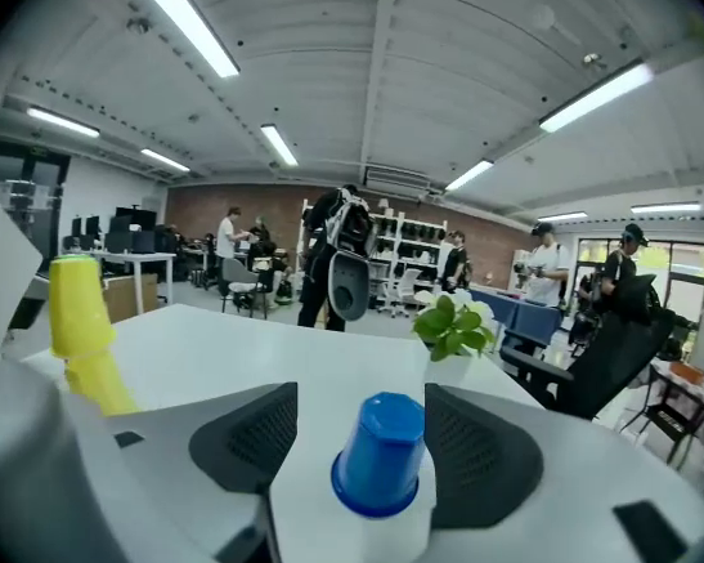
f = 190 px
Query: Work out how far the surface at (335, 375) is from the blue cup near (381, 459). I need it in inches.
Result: Best guess: 7 inches.
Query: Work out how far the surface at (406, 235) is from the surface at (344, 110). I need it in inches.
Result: Best guess: 98 inches.
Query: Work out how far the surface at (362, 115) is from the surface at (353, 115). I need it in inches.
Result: Best guess: 5 inches.
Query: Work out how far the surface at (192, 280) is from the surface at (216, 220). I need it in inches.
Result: Best guess: 64 inches.
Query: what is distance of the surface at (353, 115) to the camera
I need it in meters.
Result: 2.25 meters from the camera.
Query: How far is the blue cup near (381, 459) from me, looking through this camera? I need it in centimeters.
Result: About 9 centimeters from the camera.
